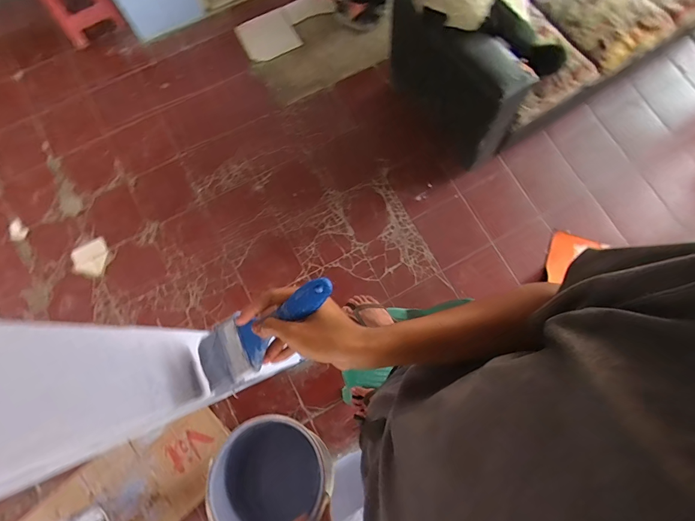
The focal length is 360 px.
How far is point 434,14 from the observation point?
65.01 inches

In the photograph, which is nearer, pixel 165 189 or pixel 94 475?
pixel 94 475

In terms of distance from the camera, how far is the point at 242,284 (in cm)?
202.0

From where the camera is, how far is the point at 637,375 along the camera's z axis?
18.9 cm

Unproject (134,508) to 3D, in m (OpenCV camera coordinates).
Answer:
(-1.049, 1.223, 1.774)

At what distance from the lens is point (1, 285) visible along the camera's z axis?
2.05 metres

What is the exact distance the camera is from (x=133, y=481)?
1802mm

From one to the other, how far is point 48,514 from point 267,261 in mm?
1638

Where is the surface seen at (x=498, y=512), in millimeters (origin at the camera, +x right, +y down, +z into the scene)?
(82, 137, 195)

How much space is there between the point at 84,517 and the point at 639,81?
3.66m

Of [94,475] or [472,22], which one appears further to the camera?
[94,475]

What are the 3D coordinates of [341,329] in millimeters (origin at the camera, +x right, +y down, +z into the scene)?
(-6, 71, 370)

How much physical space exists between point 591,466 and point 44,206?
9.167 ft

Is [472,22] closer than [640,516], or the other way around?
[640,516]

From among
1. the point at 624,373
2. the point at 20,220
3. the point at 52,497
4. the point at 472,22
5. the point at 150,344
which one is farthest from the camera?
the point at 20,220

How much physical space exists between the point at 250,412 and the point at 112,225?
137.5 centimetres

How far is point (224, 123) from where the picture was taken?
91.53 inches

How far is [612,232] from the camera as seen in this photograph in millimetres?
2051

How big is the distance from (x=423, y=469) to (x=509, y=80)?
5.486 ft

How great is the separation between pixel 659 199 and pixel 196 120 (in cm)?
277.0

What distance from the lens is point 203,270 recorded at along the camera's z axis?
2.04 m

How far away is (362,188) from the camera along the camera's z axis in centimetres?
215.1

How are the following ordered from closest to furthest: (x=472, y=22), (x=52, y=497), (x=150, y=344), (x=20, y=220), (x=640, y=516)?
(x=640, y=516)
(x=150, y=344)
(x=472, y=22)
(x=52, y=497)
(x=20, y=220)
